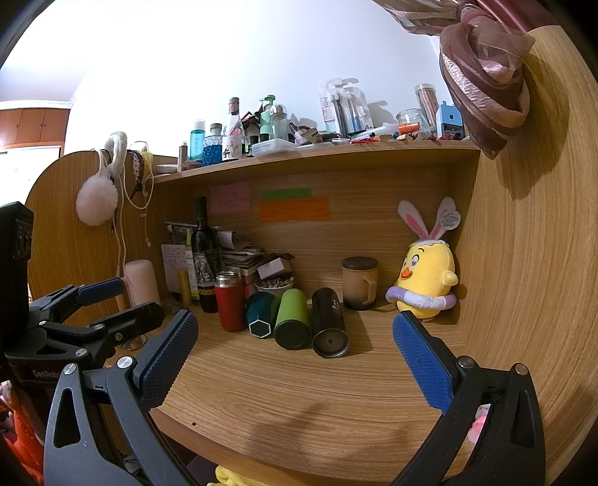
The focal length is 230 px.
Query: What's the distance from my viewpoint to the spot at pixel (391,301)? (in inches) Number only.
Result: 19.8
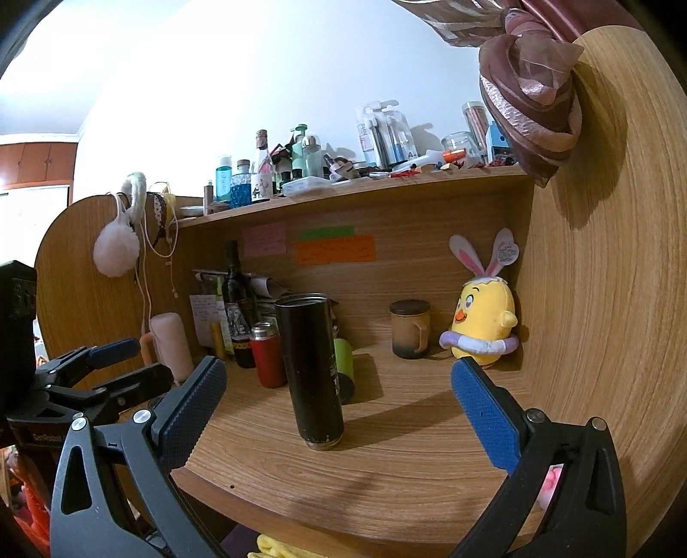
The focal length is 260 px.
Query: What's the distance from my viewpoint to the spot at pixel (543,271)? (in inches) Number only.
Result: 12.3
